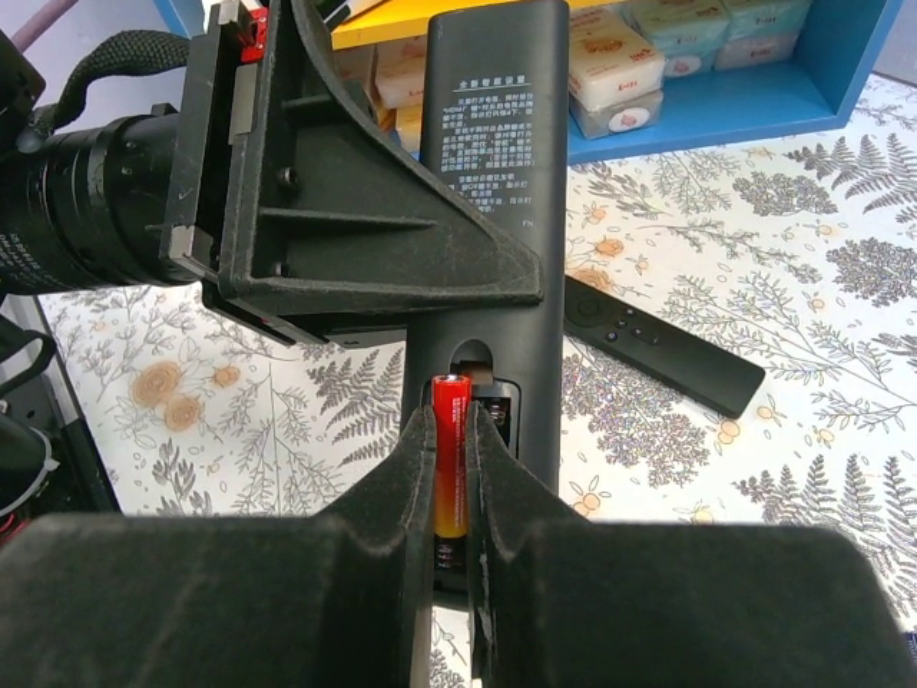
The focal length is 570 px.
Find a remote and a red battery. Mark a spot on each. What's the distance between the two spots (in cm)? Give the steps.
Remote: at (711, 376), depth ≈ 34.2 cm
Red battery: at (450, 387), depth ≈ 13.9 cm
Gap in the image plane ≈ 15.6 cm
Depth gap = 34.2 - 13.9 = 20.3 cm
Total distance = √(gap in the image plane² + depth gap²) = √(15.6² + 20.3²) = 25.6 cm
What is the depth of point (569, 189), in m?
0.472
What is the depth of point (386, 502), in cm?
8.6
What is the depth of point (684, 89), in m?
0.508
